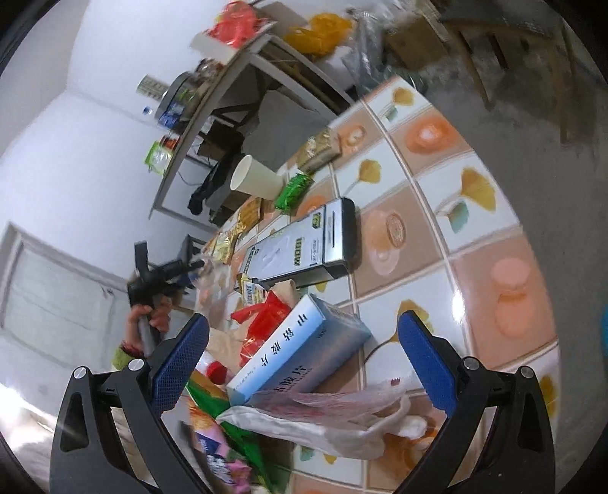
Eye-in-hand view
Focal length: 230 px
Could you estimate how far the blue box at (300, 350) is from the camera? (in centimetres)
About 15.7 cm.
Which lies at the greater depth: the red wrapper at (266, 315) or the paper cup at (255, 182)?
The paper cup.
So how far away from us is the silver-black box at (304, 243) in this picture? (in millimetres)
About 273 mm.
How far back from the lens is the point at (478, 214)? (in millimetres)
About 152 mm.
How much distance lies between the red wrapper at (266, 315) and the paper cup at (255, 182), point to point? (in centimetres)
About 25.2 cm.
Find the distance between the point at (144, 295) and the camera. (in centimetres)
About 34.8 cm.
